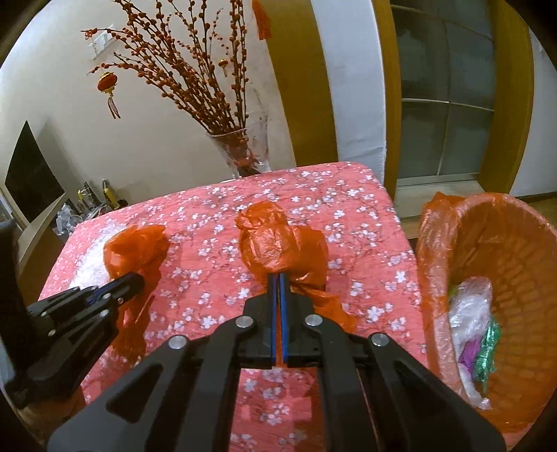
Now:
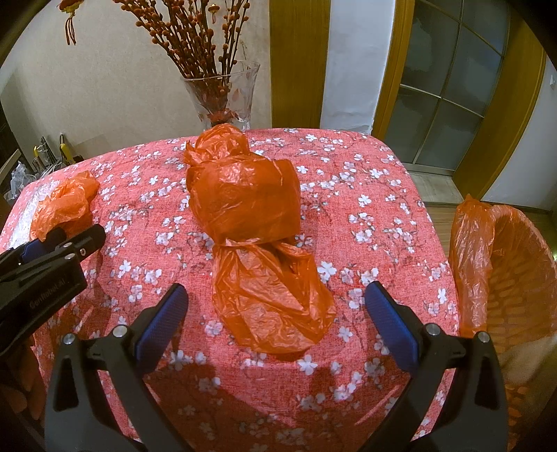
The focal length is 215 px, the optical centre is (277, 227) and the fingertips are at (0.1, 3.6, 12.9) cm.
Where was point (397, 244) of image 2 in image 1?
[361, 241]
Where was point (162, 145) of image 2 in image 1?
[199, 191]
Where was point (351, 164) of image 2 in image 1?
[332, 189]
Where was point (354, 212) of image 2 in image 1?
[329, 223]
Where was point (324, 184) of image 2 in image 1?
[310, 207]
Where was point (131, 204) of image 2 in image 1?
[180, 233]
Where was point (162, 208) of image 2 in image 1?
[202, 234]
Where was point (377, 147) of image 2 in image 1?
[359, 171]
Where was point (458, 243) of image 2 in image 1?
[420, 234]
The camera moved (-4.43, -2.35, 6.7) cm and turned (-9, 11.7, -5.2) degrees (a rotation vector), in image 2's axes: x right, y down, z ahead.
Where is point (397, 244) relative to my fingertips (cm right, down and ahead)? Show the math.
Match in image 1: (361, 241)
Lens distortion: too large to triangulate
Estimated depth: about 12.9 cm
Right of the camera: about 8.2 cm
Down from the camera: about 1.2 cm
Offset = (right, down, depth) - fingertips = (8.2, 1.2, 12.9) - (0.1, 3.6, 12.9) = (8.1, -2.4, 0.0) cm
Between the fingers? no
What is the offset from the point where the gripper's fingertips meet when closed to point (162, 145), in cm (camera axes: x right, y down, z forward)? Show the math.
Match in image 1: (199, 191)
Lens distortion: too large to triangulate
Estimated depth: about 20.2 cm
Right of the camera: about -12.8 cm
Down from the camera: about -9.1 cm
Offset = (right, down, depth) - fingertips = (-12.8, -9.1, 20.2) - (0.1, 3.6, 12.9) = (-12.9, -12.7, 7.3) cm
Between the fingers? no
